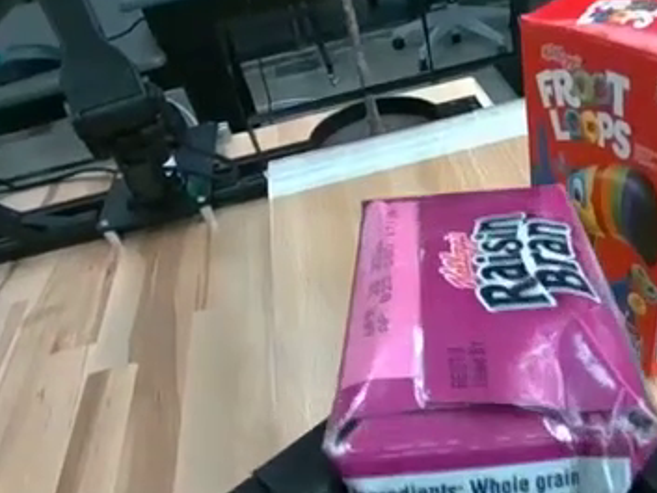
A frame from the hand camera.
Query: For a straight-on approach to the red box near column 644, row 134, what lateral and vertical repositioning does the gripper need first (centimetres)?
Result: Right: 5.7 centimeters; up: 4.4 centimeters
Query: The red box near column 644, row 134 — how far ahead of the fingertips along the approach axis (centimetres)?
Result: Roughly 8.8 centimeters
